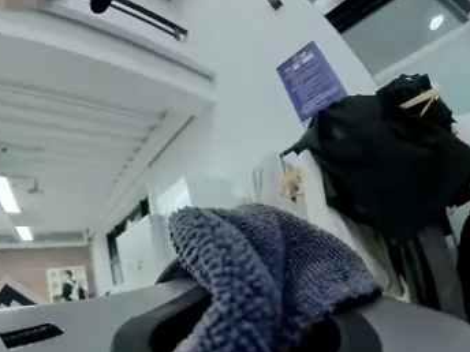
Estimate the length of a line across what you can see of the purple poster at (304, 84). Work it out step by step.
True size ≈ 28.3 cm
Endpoints: (288, 95), (330, 68)
Size in pixels = √((330 - 288)² + (95 - 68)²) = 50 px
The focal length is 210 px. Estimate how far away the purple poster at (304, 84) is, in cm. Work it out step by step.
Distance = focal length × true size / size in pixels = 210 × 28.3 / 50 = 118.9 cm
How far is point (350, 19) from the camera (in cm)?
136.2
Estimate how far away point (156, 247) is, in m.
1.29
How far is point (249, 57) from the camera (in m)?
1.47
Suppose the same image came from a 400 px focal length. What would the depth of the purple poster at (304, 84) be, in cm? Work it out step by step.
Distance = focal length × true size / size in pixels = 400 × 28.3 / 50 = 226.4 cm
